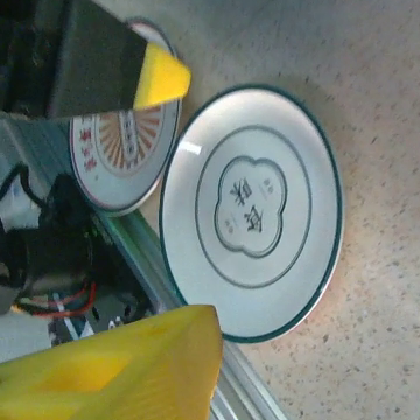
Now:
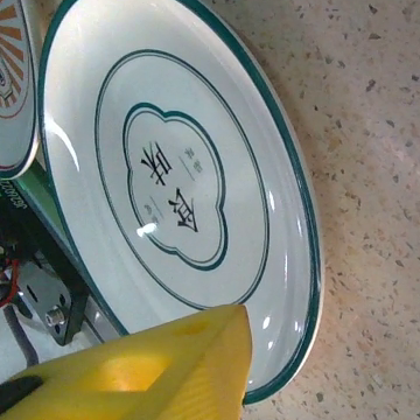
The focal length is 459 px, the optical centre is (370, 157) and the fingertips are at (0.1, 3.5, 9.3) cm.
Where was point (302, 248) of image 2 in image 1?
[329, 229]
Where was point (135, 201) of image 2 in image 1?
[218, 218]
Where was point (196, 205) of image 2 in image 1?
[264, 214]
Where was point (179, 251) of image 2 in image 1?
[243, 248]
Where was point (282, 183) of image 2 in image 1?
[326, 194]
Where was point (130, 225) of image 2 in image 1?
[209, 236]
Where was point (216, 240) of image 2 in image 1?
[272, 237]
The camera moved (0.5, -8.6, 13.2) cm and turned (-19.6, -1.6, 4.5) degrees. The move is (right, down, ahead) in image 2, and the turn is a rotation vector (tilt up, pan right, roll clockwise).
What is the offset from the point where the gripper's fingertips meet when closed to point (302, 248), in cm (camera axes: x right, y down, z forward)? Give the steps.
Same point in image 1: (329, 229)
Lens distortion: small
Without the rotation = (329, 229) rotated by (19.6, 1.6, -4.5) degrees = (341, 73)
Shift in y = 73 - 248 = -175 px
Pixels from centre = 73 - 157 = -84 px
Depth = (focal length × move down - pixels from centre × move ahead) / shift = (459 × (-8.6) - (-84) × 13.2) / (-175) = (-3947.4 - (-1108.8)) / (-175) = -2838.6 / (-175) = 16.2 cm
Right of the camera = (x - centre x) × depth / focal length = (302 - 370) × 16.2 / 459 = -2.4 cm
Down from the camera = (y - centre y) × depth / focal length = (248 - 157) × 16.2 / 459 = 3.2 cm
Offset = (right, down, depth) - fingertips = (-2.4, 3.2, 16.2) - (0.1, 3.5, 9.3) = (-2.5, -0.3, 6.9) cm
If I closed now, would that point be between the fingertips? no
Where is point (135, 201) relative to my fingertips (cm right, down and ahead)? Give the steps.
Same point in image 1: (218, 218)
Lens distortion: small
Without the rotation = (218, 218) rotated by (19.6, 1.6, -4.5) degrees = (230, 71)
Shift in y = 71 - 201 = -130 px
Pixels from centre = 71 - 157 = -86 px
Depth = (focal length × move down - pixels from centre × move ahead) / shift = (459 × (-8.6) - (-86) × 13.2) / (-130) = (-3947.4 - (-1135.2)) / (-130) = -2812.2 / (-130) = 21.6 cm
Right of the camera = (x - centre x) × depth / focal length = (135 - 370) × 21.6 / 459 = -11.1 cm
Down from the camera = (y - centre y) × depth / focal length = (201 - 157) × 21.6 / 459 = 2.1 cm
Offset = (right, down, depth) - fingertips = (-11.1, 2.1, 21.6) - (0.1, 3.5, 9.3) = (-11.2, -1.4, 12.3) cm
If I closed now, would that point be between the fingertips? no
